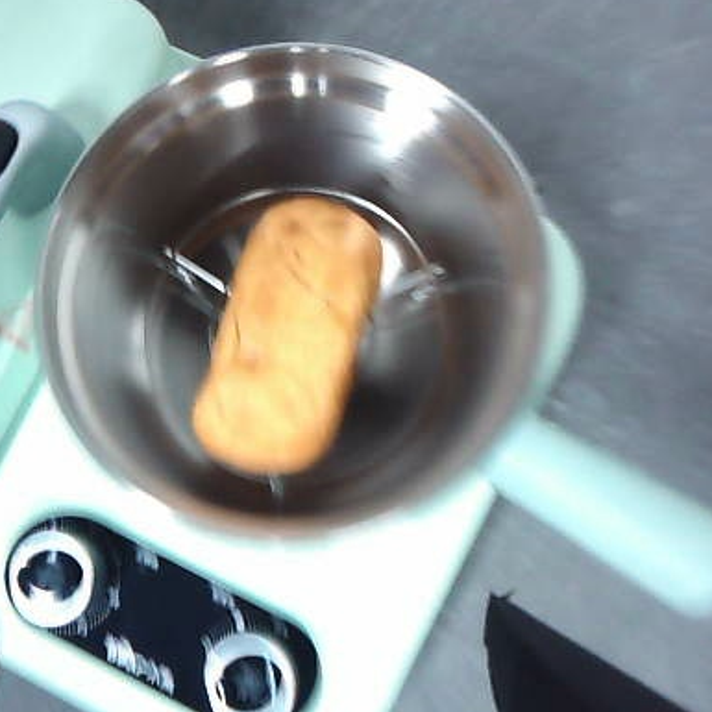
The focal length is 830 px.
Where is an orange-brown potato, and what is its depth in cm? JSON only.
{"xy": [291, 333], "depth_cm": 25.0}
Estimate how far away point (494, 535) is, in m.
0.374
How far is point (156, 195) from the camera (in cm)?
26.4
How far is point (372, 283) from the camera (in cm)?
25.8
